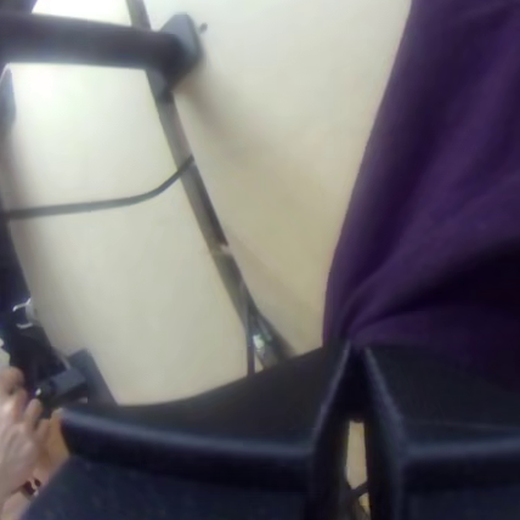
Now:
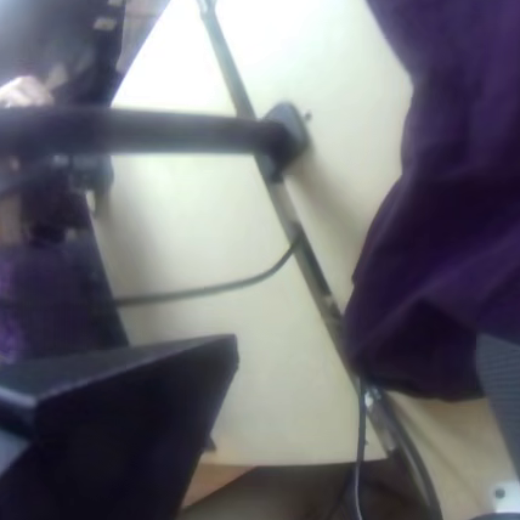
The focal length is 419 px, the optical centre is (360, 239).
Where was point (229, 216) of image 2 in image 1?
[119, 141]
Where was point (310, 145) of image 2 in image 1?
[202, 58]
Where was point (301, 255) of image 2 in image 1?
[189, 180]
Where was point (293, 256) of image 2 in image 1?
[179, 181]
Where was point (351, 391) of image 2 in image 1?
[240, 330]
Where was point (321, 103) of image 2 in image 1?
[217, 13]
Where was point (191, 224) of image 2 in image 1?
[84, 153]
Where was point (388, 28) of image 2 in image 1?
out of view
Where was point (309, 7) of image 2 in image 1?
out of view
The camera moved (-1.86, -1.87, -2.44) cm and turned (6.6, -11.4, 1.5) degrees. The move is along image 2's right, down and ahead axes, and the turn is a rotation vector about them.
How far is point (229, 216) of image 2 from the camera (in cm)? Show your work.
Match in image 1: (119, 141)
Lens distortion: too large to triangulate
Depth ≈ 35.5 cm
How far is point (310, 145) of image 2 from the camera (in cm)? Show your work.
Match in image 1: (202, 58)
Lens distortion: too large to triangulate
Depth ≈ 29.1 cm
